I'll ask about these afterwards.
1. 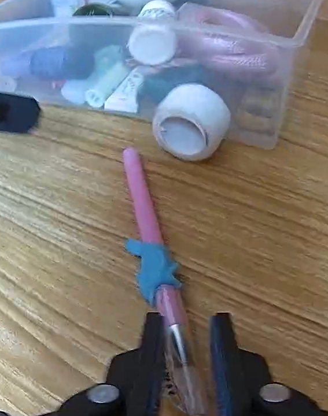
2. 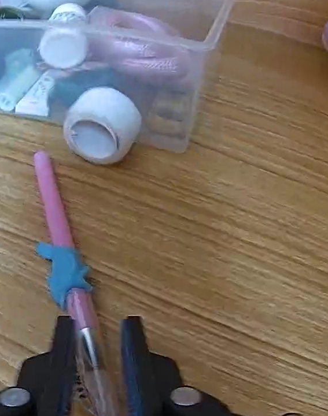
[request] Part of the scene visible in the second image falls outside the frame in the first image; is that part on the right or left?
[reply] right
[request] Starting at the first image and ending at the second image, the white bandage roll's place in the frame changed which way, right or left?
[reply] left
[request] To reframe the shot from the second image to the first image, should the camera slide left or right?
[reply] left
